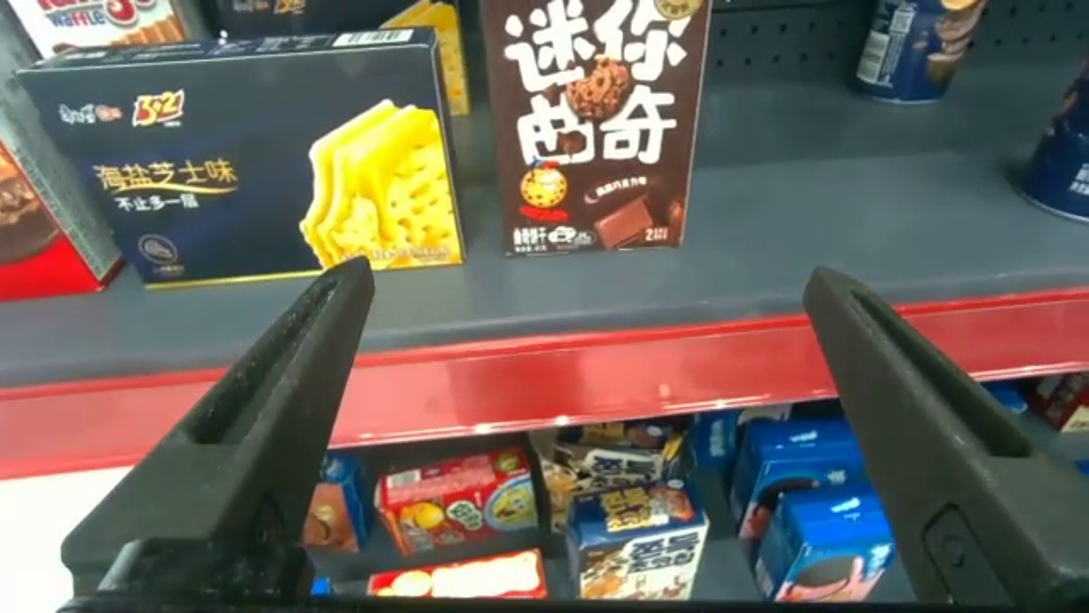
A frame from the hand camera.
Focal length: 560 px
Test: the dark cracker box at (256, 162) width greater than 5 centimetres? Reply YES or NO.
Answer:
YES.
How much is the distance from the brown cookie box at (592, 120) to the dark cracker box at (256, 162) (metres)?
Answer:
0.145 metres.
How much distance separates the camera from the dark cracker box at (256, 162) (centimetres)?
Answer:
23.7 centimetres.
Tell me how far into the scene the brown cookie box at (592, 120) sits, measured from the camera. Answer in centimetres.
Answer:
23.9 centimetres.
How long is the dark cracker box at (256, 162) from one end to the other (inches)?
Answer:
6.4 inches.
